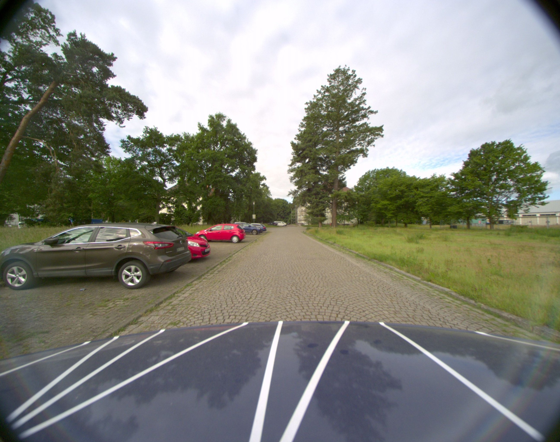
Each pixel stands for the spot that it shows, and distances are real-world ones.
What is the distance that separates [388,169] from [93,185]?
76.7 m

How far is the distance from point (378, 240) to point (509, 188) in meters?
22.8

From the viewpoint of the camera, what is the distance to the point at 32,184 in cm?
2303

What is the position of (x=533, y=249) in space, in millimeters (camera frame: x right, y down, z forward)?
(13852, 1446, 10790)

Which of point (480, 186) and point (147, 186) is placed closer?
point (480, 186)

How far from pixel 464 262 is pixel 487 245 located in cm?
769

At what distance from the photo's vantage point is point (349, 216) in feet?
115

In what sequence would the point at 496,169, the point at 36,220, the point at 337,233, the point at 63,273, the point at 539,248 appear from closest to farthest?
the point at 63,273 < the point at 539,248 < the point at 337,233 < the point at 496,169 < the point at 36,220

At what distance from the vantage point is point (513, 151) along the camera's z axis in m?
23.1

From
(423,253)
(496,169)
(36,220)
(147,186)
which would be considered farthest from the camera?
(36,220)

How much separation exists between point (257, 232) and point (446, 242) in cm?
1876

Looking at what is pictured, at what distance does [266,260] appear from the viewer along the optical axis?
847cm

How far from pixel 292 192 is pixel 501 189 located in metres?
30.1

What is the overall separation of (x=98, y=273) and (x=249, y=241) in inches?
499

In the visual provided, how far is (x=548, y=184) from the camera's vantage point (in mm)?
20736

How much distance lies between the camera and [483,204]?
23.4 metres

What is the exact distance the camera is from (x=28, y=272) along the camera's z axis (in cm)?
452

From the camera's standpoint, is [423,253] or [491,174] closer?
[423,253]

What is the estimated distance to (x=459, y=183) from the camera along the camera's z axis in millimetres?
27380

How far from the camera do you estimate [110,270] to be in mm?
4583

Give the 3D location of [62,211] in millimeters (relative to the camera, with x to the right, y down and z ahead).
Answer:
(-21714, -1198, 19554)

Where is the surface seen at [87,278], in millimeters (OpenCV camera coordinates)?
(-4518, 1285, 4594)
